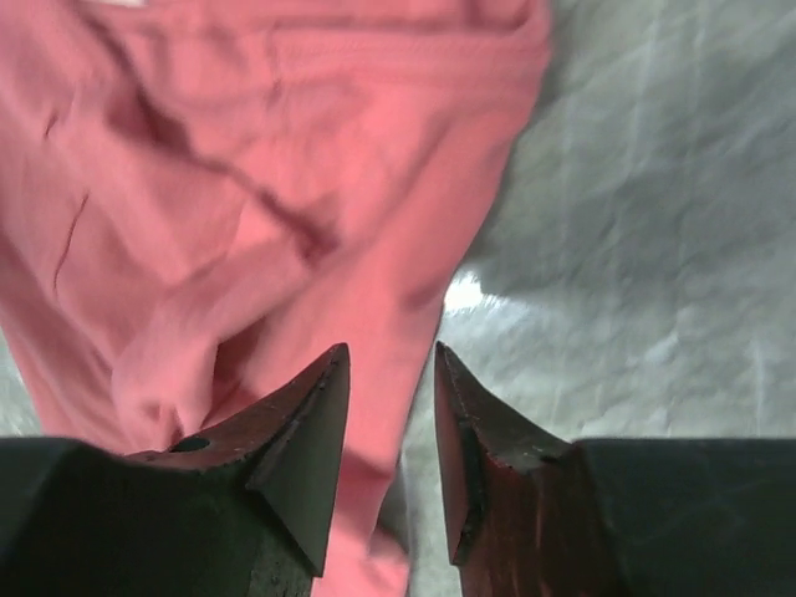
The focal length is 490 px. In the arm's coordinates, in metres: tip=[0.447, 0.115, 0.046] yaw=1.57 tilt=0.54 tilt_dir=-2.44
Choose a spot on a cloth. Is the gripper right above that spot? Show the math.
Cloth: at (246, 185)
Spot straight below the gripper: (421, 316)
Error right in the picture: about -0.066 m
Error up in the picture: about 0.040 m
Picture right, in the arm's axes = (cos(yaw), sin(yaw)) = (cos(1.57), sin(1.57)) = (0.001, 1.000)
Picture up, in the arm's axes = (-sin(yaw), cos(yaw)) = (-1.000, 0.001)
Move = error right * picture right + error up * picture up = -0.066 * (0.001, 1.000) + 0.040 * (-1.000, 0.001) = (-0.040, -0.066) m
New position = tip + move = (0.447, 0.115) + (-0.040, -0.066) = (0.407, 0.049) m
Length of the move = sqrt((-0.040)^2 + (-0.066)^2) = 0.077 m
Lined up (within 0.02 m)? 0.077 >= 0.02, so no
